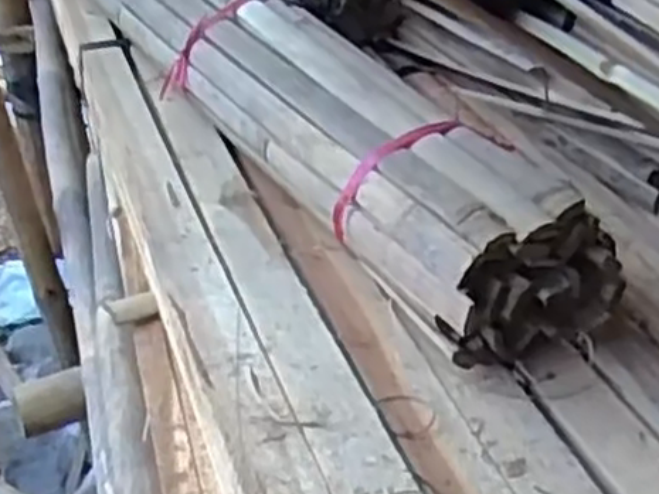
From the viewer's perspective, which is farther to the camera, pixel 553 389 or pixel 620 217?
pixel 620 217

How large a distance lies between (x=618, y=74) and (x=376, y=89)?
0.300 m

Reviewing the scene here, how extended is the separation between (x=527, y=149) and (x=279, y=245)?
316 millimetres

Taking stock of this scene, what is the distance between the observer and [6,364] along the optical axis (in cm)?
189.6

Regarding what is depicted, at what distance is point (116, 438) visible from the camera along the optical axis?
0.904 m

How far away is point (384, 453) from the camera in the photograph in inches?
24.23

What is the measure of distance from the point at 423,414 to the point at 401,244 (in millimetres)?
117

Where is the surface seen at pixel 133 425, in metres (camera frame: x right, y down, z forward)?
(-0.174, 0.158, 0.887)

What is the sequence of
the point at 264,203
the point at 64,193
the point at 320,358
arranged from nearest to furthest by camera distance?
the point at 320,358, the point at 264,203, the point at 64,193

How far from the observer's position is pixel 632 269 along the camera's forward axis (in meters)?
0.807

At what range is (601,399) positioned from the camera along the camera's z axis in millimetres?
684

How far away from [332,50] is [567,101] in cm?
24.5

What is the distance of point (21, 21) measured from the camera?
6.653 ft

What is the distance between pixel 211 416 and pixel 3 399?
4.148 ft

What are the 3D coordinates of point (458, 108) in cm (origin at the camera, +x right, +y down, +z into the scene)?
(13.4, -14.5, 104.0)

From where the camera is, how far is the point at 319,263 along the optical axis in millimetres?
818

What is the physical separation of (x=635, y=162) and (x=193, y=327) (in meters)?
0.451

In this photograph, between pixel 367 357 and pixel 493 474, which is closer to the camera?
pixel 493 474

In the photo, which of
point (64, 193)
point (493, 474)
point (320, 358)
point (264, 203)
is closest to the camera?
point (493, 474)

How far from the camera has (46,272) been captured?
1365mm

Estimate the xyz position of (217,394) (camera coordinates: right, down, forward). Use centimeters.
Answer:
(-7.4, 9.7, 65.8)

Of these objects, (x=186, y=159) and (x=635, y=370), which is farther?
(x=186, y=159)

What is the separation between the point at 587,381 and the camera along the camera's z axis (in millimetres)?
699
